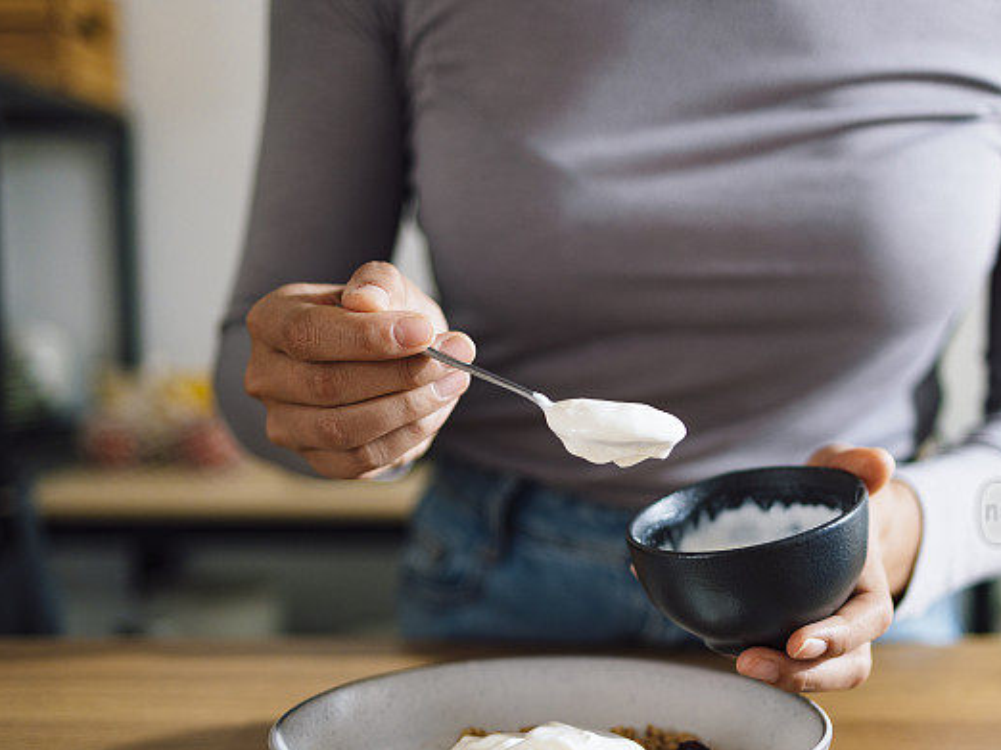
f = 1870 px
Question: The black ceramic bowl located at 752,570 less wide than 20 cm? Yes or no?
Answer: Yes

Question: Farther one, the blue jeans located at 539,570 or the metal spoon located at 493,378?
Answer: blue jeans

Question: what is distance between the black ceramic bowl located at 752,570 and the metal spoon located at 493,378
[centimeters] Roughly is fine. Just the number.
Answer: 15

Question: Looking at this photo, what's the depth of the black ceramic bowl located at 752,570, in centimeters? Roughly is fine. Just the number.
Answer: 76

